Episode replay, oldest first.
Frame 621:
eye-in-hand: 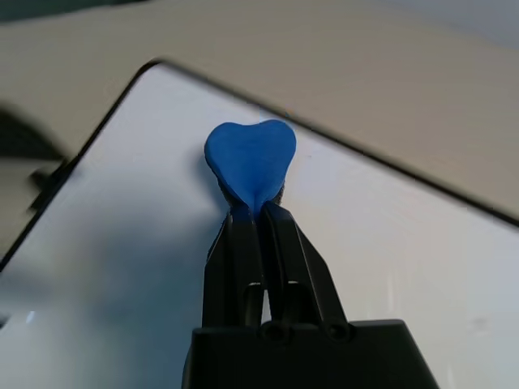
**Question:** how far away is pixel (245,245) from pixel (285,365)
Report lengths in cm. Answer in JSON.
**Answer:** {"value_cm": 3.8}

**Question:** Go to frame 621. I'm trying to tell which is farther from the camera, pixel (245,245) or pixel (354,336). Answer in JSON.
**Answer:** {"value": "pixel (245,245)"}

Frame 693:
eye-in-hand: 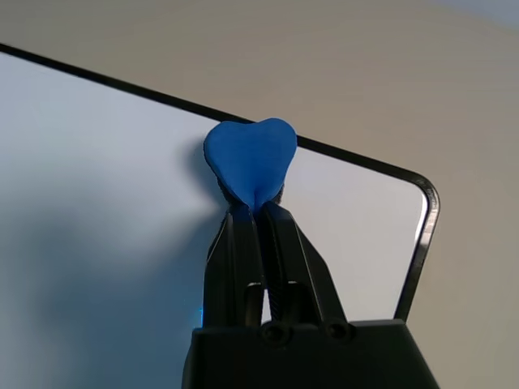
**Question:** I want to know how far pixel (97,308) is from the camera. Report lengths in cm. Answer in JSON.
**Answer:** {"value_cm": 16.2}

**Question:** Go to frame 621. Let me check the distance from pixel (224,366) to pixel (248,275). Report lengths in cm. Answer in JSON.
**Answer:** {"value_cm": 2.4}

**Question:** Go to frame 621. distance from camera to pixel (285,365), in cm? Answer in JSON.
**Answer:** {"value_cm": 6.0}

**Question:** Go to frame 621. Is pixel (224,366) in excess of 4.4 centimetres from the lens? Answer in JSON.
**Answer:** {"value": true}

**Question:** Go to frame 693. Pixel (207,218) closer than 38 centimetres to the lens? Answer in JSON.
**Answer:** {"value": true}

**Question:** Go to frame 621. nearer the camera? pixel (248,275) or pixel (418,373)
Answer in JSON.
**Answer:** {"value": "pixel (418,373)"}

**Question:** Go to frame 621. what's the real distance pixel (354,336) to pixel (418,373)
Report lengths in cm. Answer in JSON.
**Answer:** {"value_cm": 1.3}

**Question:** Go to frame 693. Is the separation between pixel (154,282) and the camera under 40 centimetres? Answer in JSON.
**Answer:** {"value": true}

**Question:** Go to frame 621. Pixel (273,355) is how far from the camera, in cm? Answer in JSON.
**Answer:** {"value_cm": 6.2}

